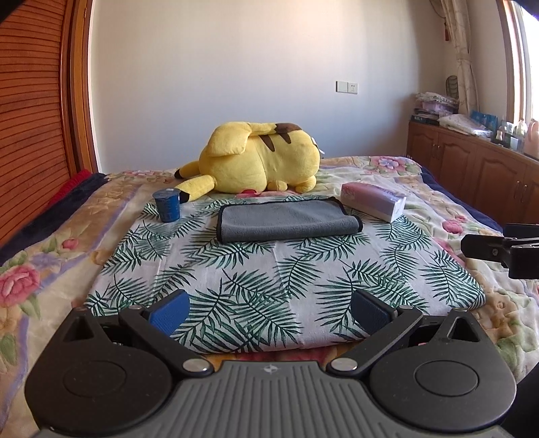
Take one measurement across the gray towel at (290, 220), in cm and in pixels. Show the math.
True size ≈ 28.0 cm
Opposite edges: (217, 225), (357, 216)
Apparent size = √((357 − 217)² + (225 − 216)²) = 140 px
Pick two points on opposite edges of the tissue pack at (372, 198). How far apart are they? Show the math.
True size ≈ 7.2 cm
Opposite edges: (366, 214), (377, 186)
Apparent size = √((377 − 366)² + (214 − 186)²) = 30 px
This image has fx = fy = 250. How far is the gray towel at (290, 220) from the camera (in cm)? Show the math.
Distance from the camera = focal length × true size ÷ apparent size = 250 × 28.0 ÷ 140 = 50.0 cm
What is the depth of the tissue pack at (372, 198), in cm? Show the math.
Distance from the camera = focal length × true size ÷ apparent size = 250 × 7.2 ÷ 30 = 60.0 cm
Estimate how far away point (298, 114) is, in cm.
158.9
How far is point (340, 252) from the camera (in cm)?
43.4
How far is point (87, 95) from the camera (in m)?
1.22
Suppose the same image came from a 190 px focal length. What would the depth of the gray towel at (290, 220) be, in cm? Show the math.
Distance from the camera = focal length × true size ÷ apparent size = 190 × 28.0 ÷ 140 = 38.0 cm
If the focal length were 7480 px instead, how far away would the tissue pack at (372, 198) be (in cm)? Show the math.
Distance from the camera = focal length × true size ÷ apparent size = 7480 × 7.2 ÷ 30 = 1795.2 cm
